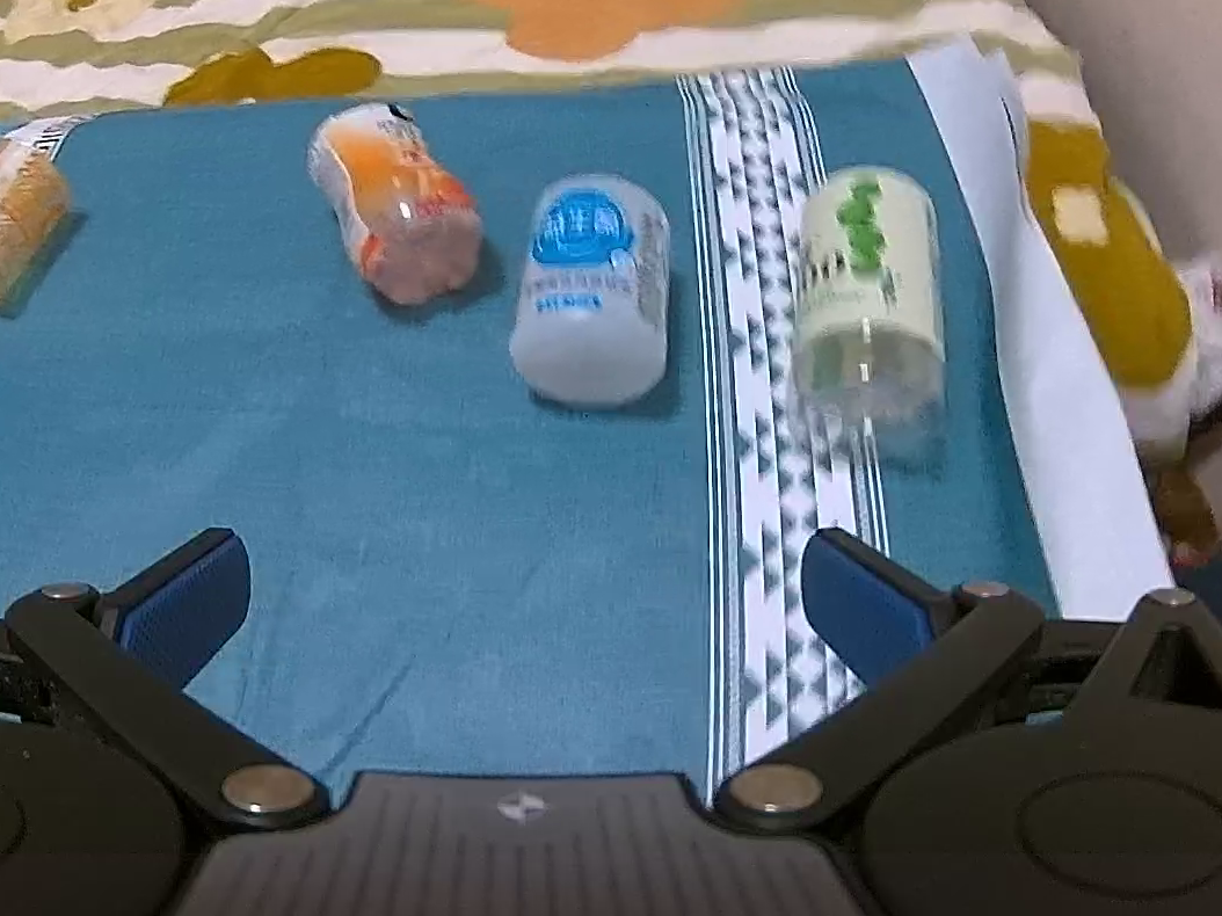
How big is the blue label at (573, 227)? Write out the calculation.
Actual size: about 3.6 cm
Endpoints: (539, 227), (630, 227)
Size in pixels = 630 - 539 = 91 px
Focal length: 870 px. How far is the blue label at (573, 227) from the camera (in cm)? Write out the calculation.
Distance = focal length * actual size / size in pixels = 870 * 3.6 / 91 = 34.4 cm
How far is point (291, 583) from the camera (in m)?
0.32
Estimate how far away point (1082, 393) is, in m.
0.27
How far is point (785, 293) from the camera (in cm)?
38.1
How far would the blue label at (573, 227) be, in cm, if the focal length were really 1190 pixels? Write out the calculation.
Distance = focal length * actual size / size in pixels = 1190 * 3.6 / 91 = 47.1 cm
